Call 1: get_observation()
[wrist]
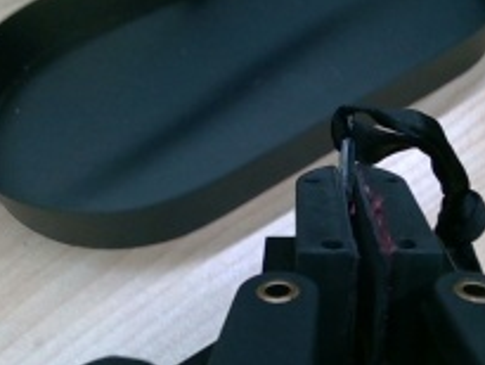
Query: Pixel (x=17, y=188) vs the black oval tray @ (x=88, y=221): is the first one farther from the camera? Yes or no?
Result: Yes.
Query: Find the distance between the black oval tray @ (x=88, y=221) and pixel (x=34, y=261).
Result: 0.039 m.
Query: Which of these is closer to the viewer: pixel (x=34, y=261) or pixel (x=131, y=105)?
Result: Pixel (x=34, y=261).
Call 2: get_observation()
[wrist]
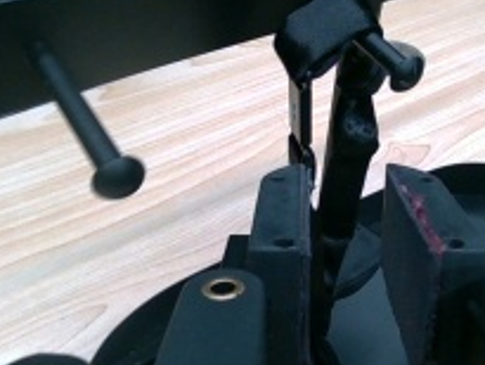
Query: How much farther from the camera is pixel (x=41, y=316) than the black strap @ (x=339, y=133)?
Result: 0.127 m.
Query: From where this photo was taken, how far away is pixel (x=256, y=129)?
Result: 0.361 m.
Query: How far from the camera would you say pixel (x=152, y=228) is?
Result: 0.311 m.
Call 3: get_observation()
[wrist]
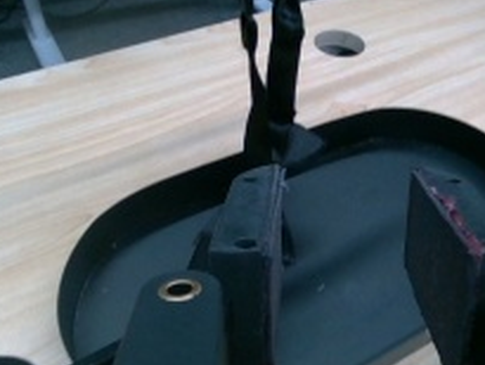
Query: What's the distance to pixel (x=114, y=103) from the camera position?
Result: 0.417 m.
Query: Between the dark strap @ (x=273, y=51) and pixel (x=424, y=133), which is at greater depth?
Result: Pixel (x=424, y=133).
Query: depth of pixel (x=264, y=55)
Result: 0.466 m.
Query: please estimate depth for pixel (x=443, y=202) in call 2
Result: 0.086 m.
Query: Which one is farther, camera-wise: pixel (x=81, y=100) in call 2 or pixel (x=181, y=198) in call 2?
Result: Pixel (x=181, y=198) in call 2.
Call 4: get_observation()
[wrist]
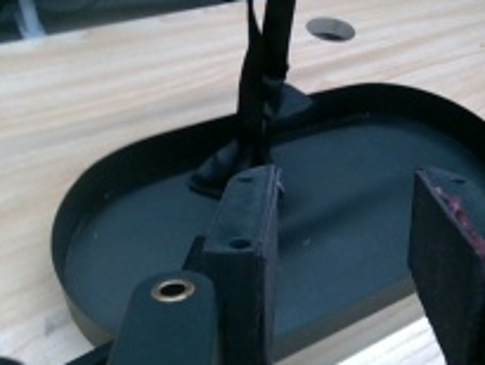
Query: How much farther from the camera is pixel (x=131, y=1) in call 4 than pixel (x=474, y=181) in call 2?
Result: 1.558 m.
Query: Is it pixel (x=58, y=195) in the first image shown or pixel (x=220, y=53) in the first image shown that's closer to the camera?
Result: Pixel (x=58, y=195) in the first image shown.
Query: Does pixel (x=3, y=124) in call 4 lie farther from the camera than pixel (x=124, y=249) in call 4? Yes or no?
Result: Yes.
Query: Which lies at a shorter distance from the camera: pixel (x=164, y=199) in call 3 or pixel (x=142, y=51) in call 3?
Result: Pixel (x=164, y=199) in call 3.
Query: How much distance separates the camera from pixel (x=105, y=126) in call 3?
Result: 0.395 m.
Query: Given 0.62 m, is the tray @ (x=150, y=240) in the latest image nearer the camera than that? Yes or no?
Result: Yes.
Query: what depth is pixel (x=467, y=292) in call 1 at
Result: 0.070 m.
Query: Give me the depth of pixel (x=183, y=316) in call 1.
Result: 0.204 m.
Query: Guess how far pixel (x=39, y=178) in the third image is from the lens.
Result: 0.358 m.
